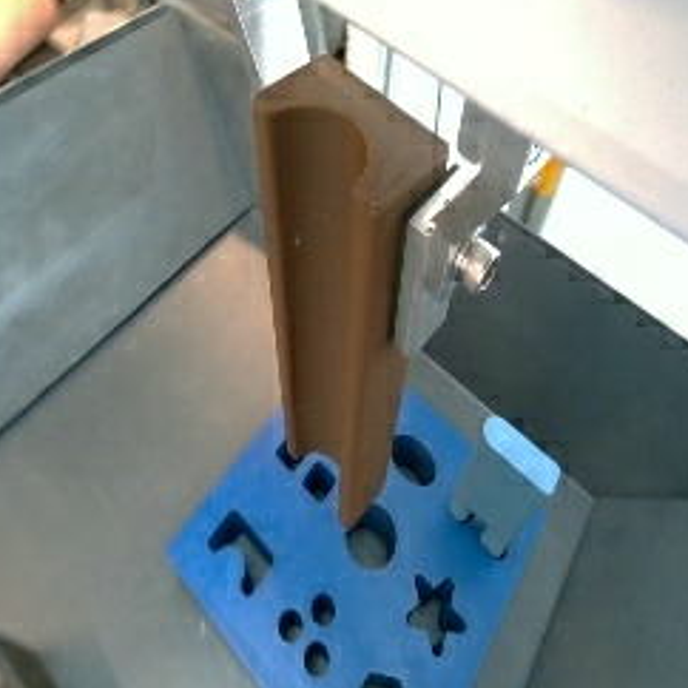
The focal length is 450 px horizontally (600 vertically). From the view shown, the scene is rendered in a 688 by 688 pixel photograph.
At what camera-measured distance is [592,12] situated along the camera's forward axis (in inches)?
2.52

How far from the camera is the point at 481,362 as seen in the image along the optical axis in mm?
471

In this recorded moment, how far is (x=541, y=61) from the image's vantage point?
70 millimetres

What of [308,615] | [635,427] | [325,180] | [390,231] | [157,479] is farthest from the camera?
[157,479]

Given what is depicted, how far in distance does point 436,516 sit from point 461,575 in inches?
1.59

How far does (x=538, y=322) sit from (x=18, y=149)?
544mm

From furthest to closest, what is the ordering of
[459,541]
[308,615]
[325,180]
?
[459,541], [308,615], [325,180]

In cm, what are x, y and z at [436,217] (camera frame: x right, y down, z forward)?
(2.2, -2.2, 10.4)

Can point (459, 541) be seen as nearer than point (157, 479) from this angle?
Yes

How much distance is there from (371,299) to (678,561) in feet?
1.241

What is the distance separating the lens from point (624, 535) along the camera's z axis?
0.399 meters

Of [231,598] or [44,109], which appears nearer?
[231,598]

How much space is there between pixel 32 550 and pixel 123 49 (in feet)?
1.379

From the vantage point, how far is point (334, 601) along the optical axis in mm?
343

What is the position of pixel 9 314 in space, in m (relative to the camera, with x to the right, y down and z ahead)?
(-0.345, -0.023, 0.446)

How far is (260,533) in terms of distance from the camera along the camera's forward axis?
36.3cm

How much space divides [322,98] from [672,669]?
1.235 feet

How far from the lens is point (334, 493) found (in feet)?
1.246

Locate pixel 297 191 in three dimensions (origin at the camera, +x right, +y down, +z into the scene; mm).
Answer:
(-14, -35, 134)

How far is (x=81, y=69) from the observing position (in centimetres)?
48.9

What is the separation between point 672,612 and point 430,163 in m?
0.370

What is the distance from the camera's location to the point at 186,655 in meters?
0.364
